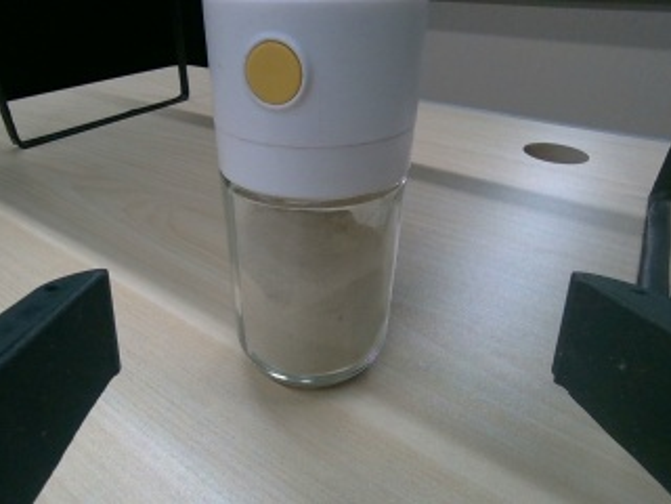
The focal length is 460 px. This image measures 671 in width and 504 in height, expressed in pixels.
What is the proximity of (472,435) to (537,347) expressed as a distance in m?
0.061

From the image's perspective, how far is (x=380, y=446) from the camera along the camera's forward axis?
0.165 meters

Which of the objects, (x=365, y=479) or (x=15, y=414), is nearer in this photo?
(x=15, y=414)

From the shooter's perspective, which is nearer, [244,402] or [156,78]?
[244,402]

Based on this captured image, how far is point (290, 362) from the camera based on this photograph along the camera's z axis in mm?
171

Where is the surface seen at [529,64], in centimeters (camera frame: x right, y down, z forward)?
(58.2, -56.8, 143.7)

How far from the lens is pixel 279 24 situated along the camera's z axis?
0.111 m

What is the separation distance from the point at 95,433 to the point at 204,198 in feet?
0.603

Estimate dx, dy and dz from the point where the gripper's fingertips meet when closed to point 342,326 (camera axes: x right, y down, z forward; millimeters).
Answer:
(4, 18, 53)

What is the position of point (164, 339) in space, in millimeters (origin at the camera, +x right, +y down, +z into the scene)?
(-78, 40, 200)

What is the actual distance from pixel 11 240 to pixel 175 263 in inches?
4.16

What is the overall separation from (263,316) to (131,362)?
70 mm

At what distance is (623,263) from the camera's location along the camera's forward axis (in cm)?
27.3

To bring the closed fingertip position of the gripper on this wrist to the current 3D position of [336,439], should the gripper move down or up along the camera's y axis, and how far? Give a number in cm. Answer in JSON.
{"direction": "down", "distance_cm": 6.0}

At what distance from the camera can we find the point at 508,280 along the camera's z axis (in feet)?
0.825

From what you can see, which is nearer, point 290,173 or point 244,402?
point 290,173

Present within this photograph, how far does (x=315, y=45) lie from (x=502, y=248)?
20.0cm

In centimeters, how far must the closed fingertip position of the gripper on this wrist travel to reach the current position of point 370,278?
5.1

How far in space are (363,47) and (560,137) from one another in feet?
1.294

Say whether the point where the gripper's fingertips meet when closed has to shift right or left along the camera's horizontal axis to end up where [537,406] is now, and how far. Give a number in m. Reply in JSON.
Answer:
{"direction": "right", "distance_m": 0.080}

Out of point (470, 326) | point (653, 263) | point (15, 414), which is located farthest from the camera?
point (653, 263)

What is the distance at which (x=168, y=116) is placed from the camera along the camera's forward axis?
454 mm

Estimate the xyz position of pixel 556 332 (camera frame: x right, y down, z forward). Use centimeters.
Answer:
(10.1, 3.7, 22.0)

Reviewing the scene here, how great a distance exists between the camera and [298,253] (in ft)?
0.481

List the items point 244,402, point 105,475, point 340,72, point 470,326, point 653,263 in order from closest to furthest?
1. point 340,72
2. point 105,475
3. point 244,402
4. point 470,326
5. point 653,263

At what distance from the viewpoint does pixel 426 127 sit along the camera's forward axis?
459mm

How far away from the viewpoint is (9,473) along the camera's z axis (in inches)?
2.19
